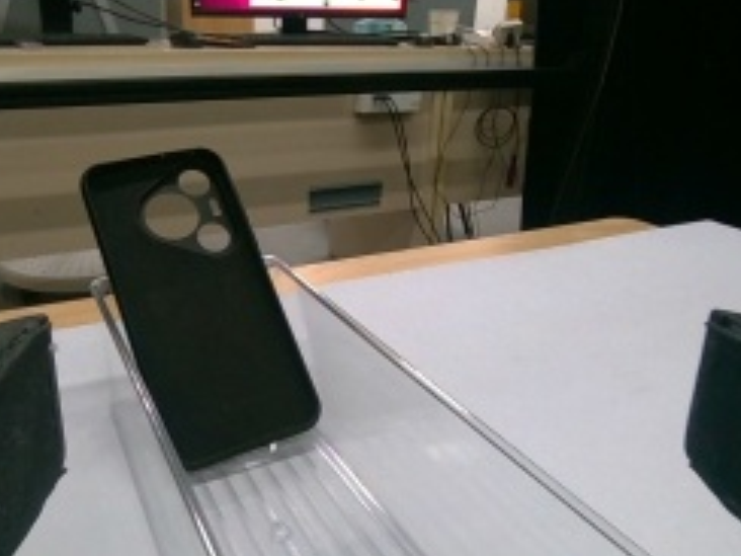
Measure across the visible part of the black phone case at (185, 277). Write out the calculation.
Actual size ≈ 16.7 cm
Edge pixels: (138, 158), (254, 449)
Size in pixels = √((254 - 138)² + (449 - 158)²) = 313 px
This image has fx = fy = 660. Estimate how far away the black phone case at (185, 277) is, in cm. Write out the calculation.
Distance from the camera = focal length × actual size / size in pixels = 660 × 16.7 / 313 = 35.2 cm
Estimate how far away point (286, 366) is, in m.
0.331
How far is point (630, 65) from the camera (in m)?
1.399
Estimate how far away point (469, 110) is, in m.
1.741
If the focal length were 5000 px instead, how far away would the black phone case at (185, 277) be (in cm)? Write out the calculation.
Distance from the camera = focal length × actual size / size in pixels = 5000 × 16.7 / 313 = 266.8 cm
